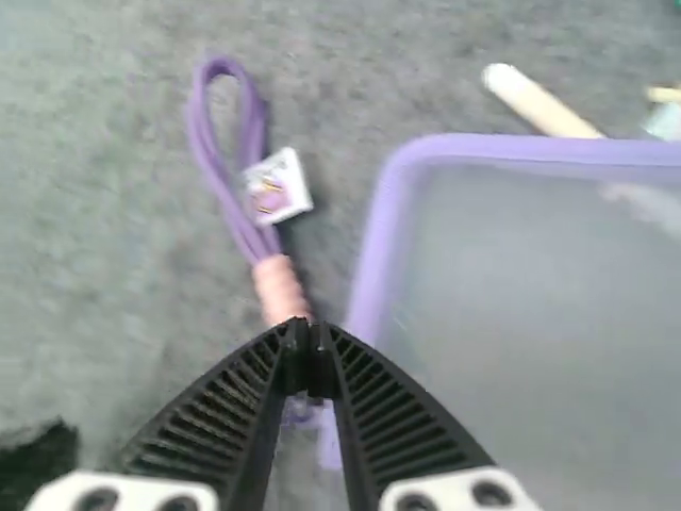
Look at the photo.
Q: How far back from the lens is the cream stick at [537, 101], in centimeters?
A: 19.9 centimeters.
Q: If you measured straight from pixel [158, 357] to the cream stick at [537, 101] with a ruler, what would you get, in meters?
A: 0.191 meters.
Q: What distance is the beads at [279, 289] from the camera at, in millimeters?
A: 192 millimeters.
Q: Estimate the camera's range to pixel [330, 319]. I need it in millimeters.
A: 196 millimeters.
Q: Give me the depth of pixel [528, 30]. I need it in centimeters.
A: 21.1 centimeters.
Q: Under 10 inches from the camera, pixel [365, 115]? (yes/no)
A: Yes.
